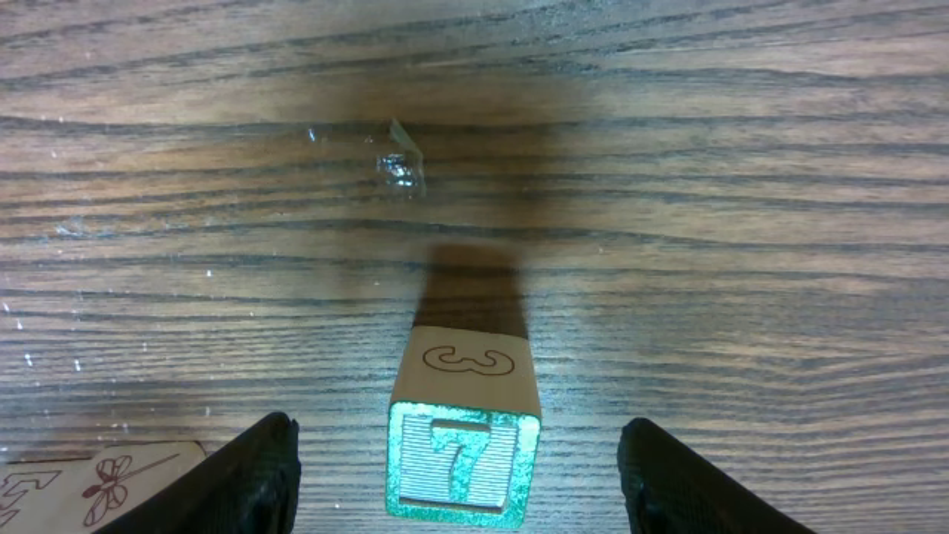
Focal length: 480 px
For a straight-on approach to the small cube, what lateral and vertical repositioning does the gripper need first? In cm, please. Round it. 0 cm to the left and 1 cm up
